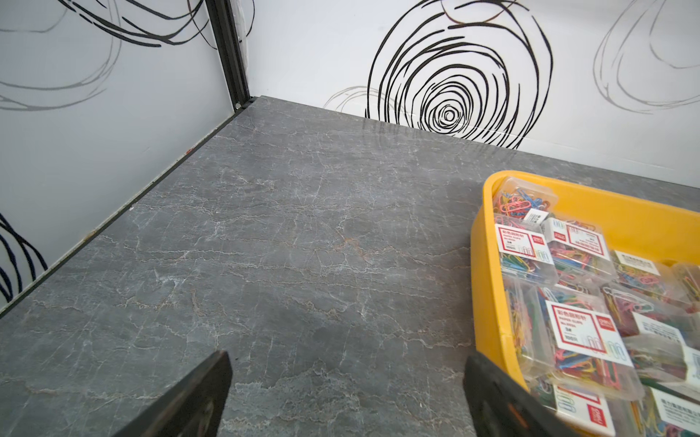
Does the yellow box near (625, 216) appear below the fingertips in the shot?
no
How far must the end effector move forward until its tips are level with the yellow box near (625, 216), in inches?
approx. 7.2 inches
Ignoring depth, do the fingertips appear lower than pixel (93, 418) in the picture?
no
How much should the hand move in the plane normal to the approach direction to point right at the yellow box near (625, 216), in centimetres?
right: 31.1 centimetres, down: 3.0 centimetres
